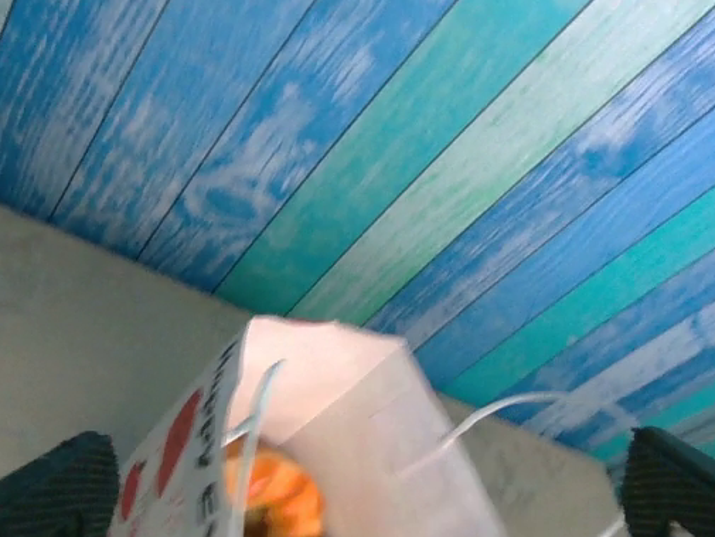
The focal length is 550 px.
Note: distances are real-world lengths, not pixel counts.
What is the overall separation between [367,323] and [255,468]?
0.39 m

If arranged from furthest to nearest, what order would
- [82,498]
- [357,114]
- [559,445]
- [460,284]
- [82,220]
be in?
[559,445], [460,284], [82,220], [357,114], [82,498]

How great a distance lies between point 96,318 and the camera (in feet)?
1.74

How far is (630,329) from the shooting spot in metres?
0.79

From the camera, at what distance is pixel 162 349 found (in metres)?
0.56

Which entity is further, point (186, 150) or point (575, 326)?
point (575, 326)

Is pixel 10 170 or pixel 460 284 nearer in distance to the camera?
pixel 10 170

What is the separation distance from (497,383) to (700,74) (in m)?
0.50

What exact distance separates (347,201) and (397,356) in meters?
0.28

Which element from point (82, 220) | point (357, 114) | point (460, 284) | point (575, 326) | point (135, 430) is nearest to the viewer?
point (135, 430)

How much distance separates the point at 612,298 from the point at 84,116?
0.66 meters

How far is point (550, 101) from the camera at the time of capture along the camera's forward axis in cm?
53.6

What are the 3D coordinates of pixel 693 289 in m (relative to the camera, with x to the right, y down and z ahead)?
(0.454, 0.029, 0.736)

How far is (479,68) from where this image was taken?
1.670 ft

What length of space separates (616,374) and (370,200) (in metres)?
0.53

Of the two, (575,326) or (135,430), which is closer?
(135,430)

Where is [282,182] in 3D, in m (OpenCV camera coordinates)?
(-0.077, -0.089, 0.574)

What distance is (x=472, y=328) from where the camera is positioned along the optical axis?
0.76 m

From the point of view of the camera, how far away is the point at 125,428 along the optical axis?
481mm

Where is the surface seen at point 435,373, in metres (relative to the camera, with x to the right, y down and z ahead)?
(0.115, 0.154, 0.814)

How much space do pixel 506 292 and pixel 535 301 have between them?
0.05 meters

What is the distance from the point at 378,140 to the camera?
0.55 m

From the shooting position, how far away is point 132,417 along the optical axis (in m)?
0.49
